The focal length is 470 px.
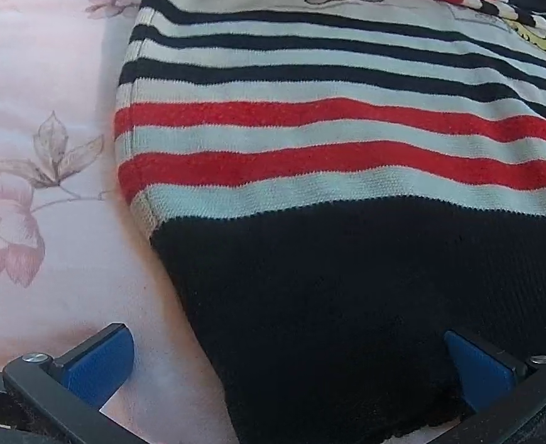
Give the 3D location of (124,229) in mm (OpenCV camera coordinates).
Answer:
(-58, 3, 178)

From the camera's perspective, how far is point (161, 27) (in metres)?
0.253

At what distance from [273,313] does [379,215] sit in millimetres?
63

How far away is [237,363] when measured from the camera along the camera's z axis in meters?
0.147

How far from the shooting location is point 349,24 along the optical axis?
0.288m

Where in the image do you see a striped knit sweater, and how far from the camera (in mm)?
(351, 134), 217 mm

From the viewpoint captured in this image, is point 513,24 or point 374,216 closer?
point 374,216

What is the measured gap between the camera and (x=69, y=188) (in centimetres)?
18.6

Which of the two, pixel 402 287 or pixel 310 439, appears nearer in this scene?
pixel 310 439

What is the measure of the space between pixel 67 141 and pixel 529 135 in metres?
0.244

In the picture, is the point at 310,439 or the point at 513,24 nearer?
the point at 310,439

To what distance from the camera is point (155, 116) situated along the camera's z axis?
0.676 feet

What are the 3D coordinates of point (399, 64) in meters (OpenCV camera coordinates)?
(0.076, -0.095, 0.266)

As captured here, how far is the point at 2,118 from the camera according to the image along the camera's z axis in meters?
0.205

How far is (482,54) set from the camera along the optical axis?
28.8 centimetres

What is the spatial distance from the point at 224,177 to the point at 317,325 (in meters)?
0.071

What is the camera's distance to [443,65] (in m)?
0.276

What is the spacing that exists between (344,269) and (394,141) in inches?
3.07
